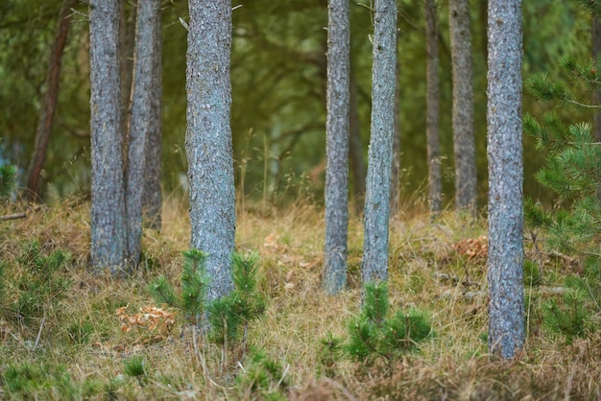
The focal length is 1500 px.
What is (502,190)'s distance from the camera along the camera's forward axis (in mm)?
11781

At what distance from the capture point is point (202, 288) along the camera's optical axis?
1073 cm

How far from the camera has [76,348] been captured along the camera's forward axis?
13.0 metres

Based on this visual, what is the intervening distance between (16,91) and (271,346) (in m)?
12.8

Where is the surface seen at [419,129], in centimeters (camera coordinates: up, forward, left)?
(160, 3403, -269)

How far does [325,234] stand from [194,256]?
6217mm

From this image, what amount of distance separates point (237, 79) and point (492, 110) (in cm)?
2130

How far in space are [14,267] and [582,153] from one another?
607 centimetres

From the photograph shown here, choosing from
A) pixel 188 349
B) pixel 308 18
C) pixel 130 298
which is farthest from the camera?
pixel 308 18

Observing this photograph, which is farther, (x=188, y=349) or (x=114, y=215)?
(x=114, y=215)

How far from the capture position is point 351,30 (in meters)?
29.6

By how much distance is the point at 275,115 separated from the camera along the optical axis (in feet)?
128

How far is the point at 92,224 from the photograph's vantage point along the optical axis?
16437mm

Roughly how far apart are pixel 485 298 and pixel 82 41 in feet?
40.2

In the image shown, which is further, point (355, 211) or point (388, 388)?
point (355, 211)

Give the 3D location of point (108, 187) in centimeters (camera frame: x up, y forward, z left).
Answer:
(14, 1639, 209)

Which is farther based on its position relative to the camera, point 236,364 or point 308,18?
point 308,18

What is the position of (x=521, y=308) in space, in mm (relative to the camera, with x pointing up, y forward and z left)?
(-863, 11977, -1768)

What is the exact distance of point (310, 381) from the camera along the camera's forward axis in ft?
33.4

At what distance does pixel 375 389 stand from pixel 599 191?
3648 millimetres

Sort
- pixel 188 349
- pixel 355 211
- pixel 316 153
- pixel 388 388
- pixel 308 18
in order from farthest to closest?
pixel 316 153 > pixel 308 18 > pixel 355 211 > pixel 188 349 > pixel 388 388

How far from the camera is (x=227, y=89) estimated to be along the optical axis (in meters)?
12.9

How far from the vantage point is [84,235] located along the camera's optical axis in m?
17.3
